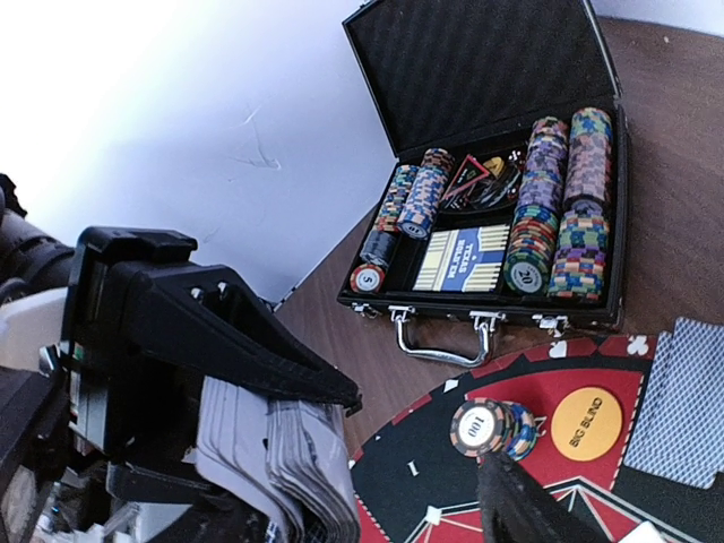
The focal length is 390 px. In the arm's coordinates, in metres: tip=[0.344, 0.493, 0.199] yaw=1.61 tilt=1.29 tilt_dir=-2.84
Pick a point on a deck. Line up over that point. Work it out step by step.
Deck: at (283, 451)
Where the gripper would land: (373, 474)
Gap right in the image ≈ -0.009 m
Gap up in the image ≈ 0.003 m
Image right, in the arm's axes = (cos(yaw), sin(yaw)) = (cos(1.61), sin(1.61)) = (-0.039, 0.999)
Image up, in the arm's axes = (-sin(yaw), cos(yaw)) = (-0.999, -0.039)
Move = gap right × image right + gap up × image up = -0.009 × (-0.039, 0.999) + 0.003 × (-0.999, -0.039) = (-0.003, -0.009) m
Target = tip + move = (0.344, 0.493) + (-0.003, -0.009) = (0.341, 0.484) m
Length of the move = √((-0.003)² + (-0.009)²) = 0.009 m
Lined up before moving (within 0.02 m)? 0.009 < 0.02, so yes
